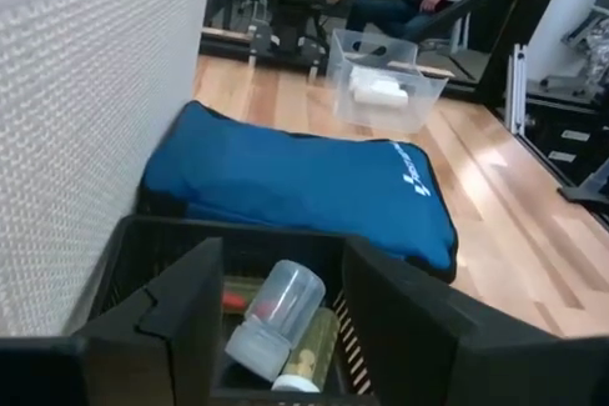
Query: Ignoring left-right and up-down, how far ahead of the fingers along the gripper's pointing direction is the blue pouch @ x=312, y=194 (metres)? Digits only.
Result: 0.164
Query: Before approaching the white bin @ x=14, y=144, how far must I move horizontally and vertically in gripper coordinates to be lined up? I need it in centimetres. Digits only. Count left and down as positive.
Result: (7.8, -2.7)
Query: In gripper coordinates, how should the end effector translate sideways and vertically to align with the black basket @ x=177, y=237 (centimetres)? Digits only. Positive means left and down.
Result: (5.8, 6.4)
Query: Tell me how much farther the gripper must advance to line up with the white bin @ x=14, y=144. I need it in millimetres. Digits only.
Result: 15
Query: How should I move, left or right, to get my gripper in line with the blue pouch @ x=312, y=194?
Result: right
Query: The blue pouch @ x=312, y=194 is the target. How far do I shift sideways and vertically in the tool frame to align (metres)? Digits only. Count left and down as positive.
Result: (-0.031, 0.046)
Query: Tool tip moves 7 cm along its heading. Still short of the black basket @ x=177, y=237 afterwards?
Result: yep
